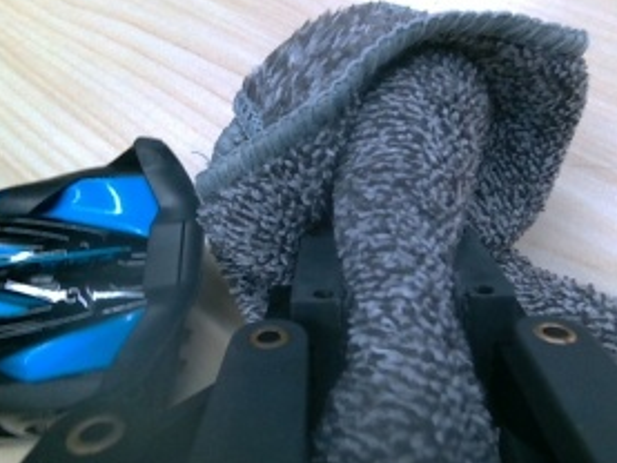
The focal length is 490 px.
[INFO] depth to the spot at (508, 432): 66 mm
[INFO] distance between the spot at (159, 234) and the spot at (272, 174): 44 mm
[INFO] the spot at (419, 239) depth from viewpoint: 75 mm
[INFO] the spot at (544, 5) vs the spot at (159, 234) farther: The spot at (544, 5)
[INFO] the spot at (382, 270) distance from lens: 73 mm
[INFO] depth separation the spot at (272, 174) to the spot at (121, 297): 27 mm
